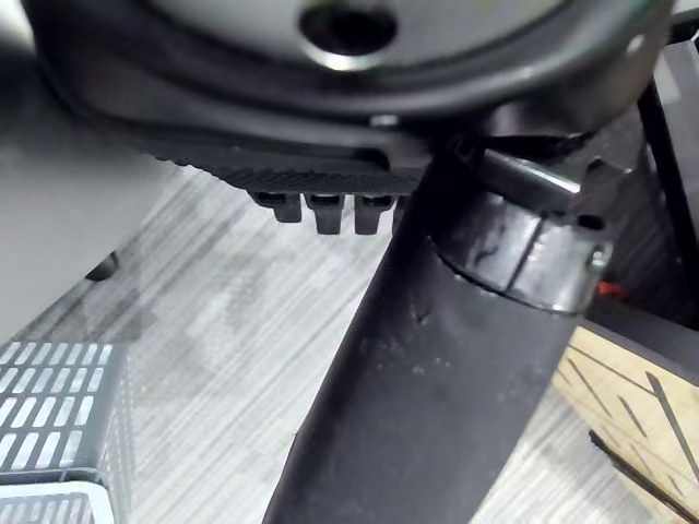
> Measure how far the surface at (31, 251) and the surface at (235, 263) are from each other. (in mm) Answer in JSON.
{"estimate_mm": 591}
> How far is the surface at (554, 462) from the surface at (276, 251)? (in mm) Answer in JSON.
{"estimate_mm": 877}
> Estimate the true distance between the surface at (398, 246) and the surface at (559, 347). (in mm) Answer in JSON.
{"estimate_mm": 32}
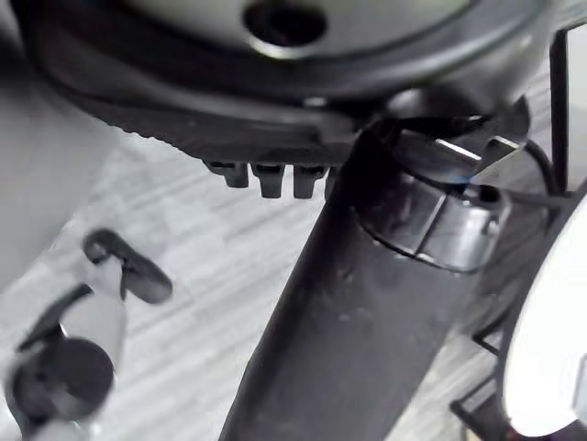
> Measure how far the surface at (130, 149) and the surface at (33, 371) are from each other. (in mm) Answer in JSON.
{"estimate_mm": 400}
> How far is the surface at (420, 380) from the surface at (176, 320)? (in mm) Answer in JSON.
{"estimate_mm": 713}
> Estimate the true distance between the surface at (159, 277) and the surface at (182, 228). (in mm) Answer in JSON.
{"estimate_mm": 122}
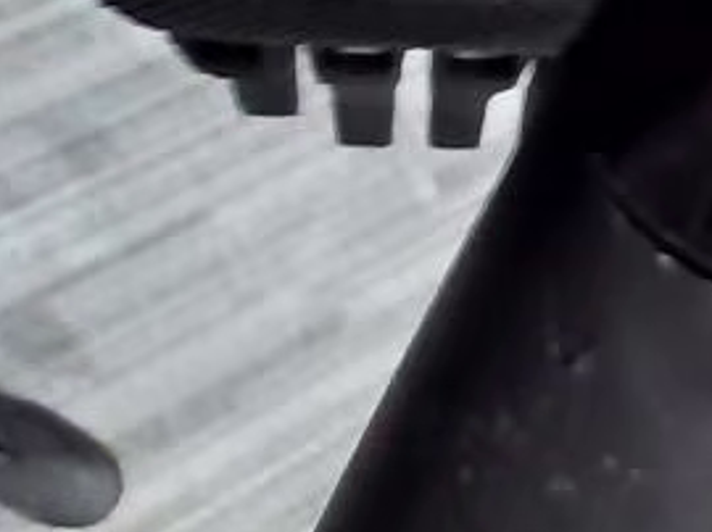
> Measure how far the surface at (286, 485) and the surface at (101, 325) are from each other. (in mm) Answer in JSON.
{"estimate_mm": 207}
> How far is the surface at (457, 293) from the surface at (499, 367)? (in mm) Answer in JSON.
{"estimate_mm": 9}
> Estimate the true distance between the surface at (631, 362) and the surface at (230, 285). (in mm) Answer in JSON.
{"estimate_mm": 590}
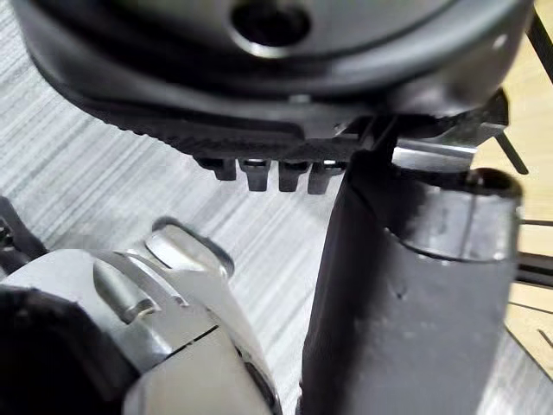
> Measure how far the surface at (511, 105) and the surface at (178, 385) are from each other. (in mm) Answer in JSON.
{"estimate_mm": 506}
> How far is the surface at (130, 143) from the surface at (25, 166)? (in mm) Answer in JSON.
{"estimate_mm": 197}
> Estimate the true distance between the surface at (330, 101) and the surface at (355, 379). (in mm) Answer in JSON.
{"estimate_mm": 62}
